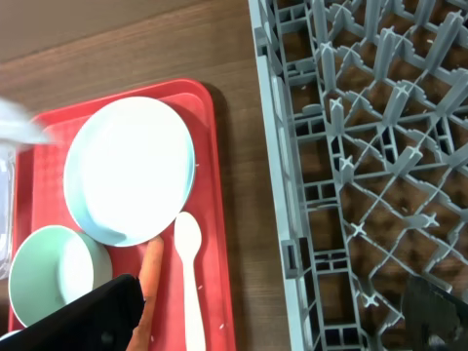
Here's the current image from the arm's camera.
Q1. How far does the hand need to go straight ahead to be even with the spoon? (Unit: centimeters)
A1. Approximately 23.0 cm.

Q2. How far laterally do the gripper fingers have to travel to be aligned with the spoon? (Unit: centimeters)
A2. 9.6 cm to the left.

